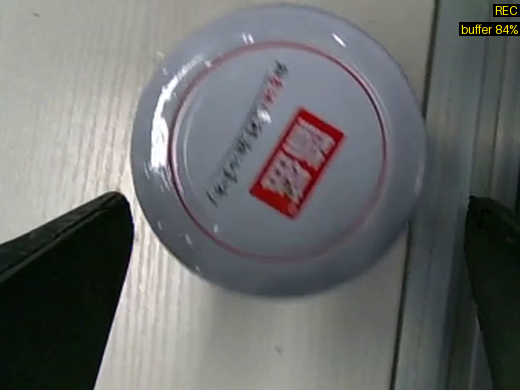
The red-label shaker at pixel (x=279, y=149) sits 3 cm from the gripper's fingertips.
